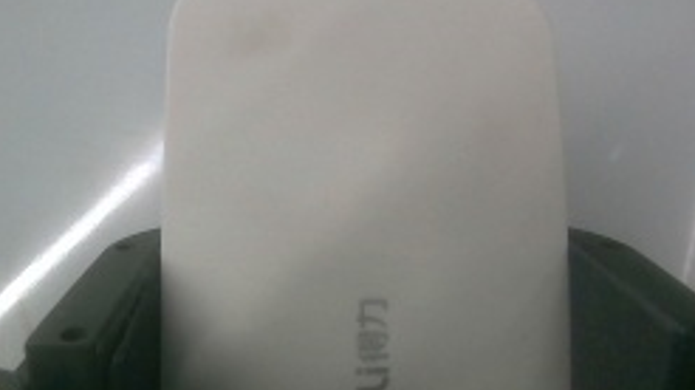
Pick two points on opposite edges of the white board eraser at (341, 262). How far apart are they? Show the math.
True size: about 6.0 cm
Edges: (165, 262), (563, 262)
Size in the image = 563 - 165 = 398 px
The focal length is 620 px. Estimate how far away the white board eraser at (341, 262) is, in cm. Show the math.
Depth = focal length * true size / size in the image = 620 * 6.0 / 398 = 9.3 cm
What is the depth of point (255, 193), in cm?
9.1
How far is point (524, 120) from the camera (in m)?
0.10
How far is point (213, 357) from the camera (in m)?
0.09
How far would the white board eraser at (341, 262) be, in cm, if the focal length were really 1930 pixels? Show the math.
Depth = focal length * true size / size in the image = 1930 * 6.0 / 398 = 29.1 cm
